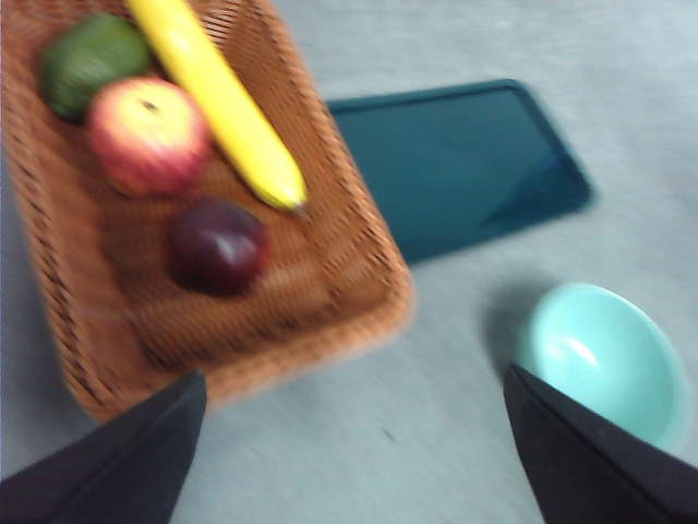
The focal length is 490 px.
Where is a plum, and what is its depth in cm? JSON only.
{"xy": [217, 245], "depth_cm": 28.2}
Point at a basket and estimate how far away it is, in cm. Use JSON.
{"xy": [360, 317], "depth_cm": 30.2}
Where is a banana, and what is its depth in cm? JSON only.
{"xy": [217, 100], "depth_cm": 34.1}
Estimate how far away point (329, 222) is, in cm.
34.9
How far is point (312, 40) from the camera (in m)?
0.475
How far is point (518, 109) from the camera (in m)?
0.522
